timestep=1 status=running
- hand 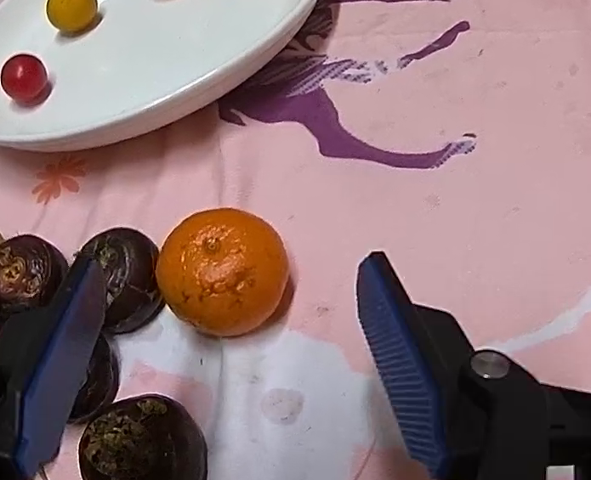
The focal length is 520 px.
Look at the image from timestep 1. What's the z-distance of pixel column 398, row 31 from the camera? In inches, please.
10.0 inches
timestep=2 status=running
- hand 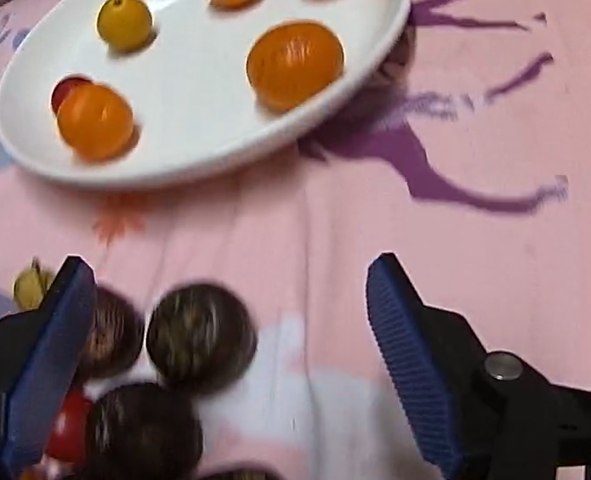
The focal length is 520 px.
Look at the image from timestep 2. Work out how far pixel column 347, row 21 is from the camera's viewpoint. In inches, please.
10.8 inches
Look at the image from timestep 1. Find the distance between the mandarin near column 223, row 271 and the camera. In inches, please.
6.6 inches
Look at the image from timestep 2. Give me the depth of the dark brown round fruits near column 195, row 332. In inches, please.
7.0 inches
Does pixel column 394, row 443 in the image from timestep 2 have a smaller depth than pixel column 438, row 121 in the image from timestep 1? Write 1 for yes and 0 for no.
1
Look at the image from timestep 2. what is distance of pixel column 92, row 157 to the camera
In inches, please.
9.6 inches
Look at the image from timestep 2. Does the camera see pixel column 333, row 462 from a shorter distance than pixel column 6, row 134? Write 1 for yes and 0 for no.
1
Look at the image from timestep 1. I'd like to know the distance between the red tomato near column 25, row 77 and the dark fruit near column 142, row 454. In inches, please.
8.9 inches
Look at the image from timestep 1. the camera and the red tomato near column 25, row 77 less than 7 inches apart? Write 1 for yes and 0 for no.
0
